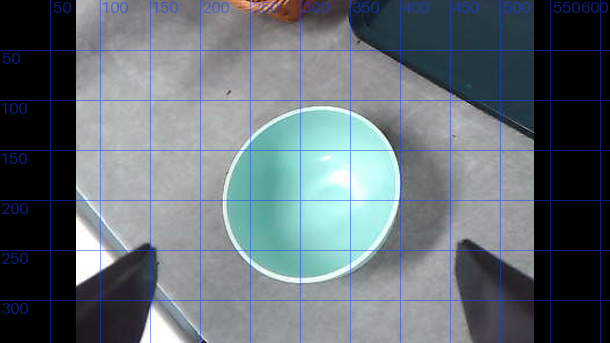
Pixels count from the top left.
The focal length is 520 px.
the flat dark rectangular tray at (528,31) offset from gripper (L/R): 17 cm right.
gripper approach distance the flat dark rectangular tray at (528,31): 29 cm.
